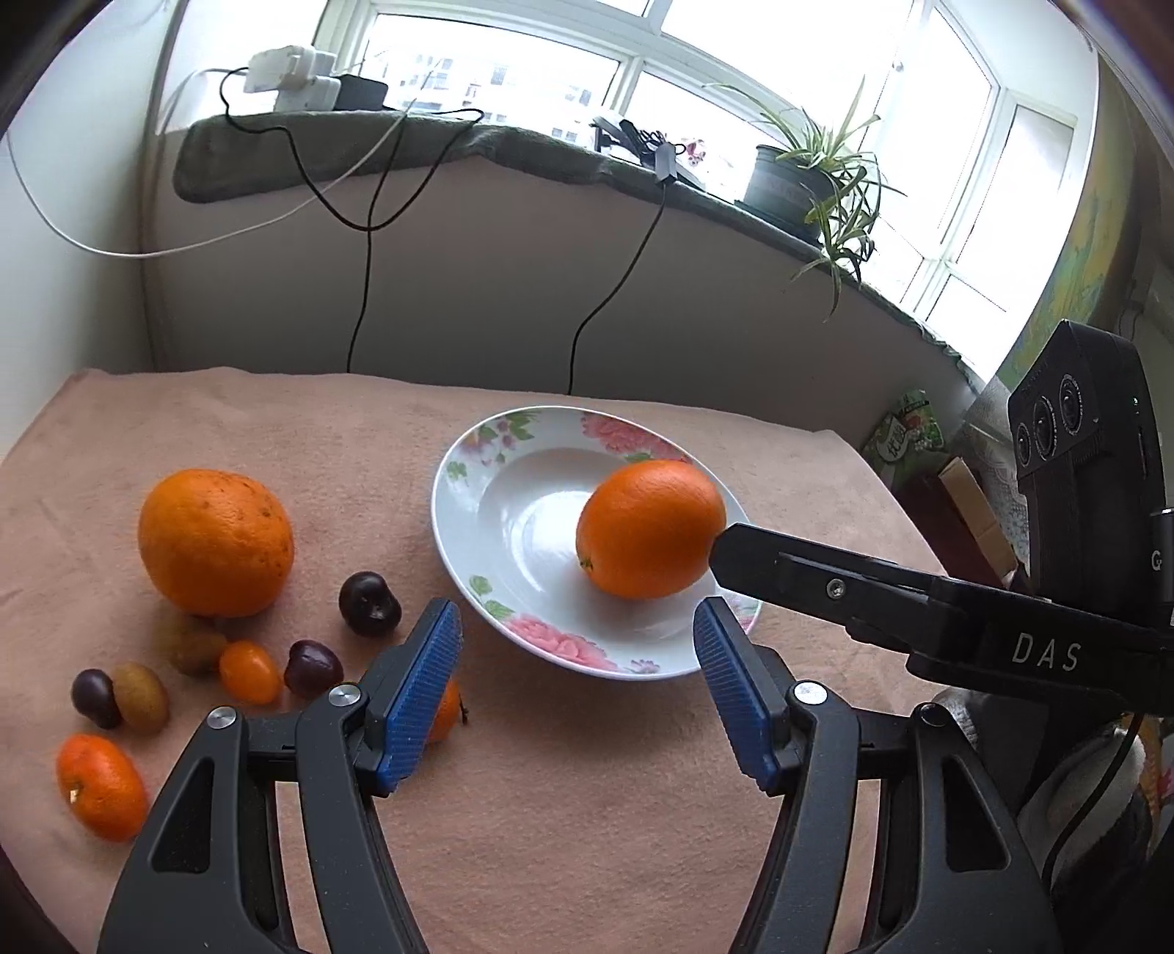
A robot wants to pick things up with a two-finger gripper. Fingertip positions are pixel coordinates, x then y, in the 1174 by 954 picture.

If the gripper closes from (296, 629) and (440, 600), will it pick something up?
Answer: No

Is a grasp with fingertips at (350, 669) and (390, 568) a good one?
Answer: Yes

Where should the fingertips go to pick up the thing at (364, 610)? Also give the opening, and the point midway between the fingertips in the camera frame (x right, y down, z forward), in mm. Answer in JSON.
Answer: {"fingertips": [[328, 606], [415, 618]], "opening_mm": 39, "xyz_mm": [-87, 52, 171]}

